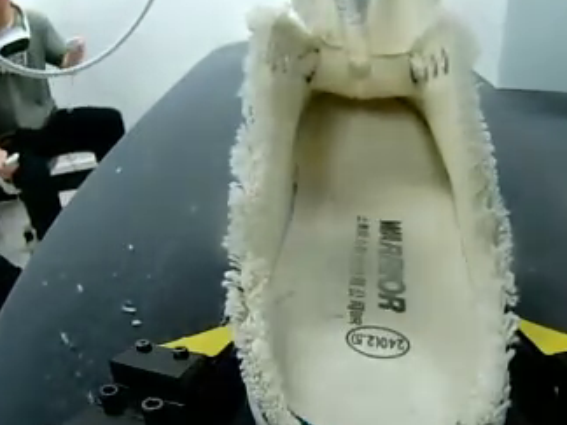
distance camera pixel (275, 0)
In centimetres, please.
138.6 centimetres
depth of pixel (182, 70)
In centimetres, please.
161.3 centimetres
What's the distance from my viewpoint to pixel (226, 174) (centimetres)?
24.1 centimetres
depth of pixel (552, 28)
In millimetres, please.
281 millimetres
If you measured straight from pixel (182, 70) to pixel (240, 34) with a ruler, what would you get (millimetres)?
329 millimetres
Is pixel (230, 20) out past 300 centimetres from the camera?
no
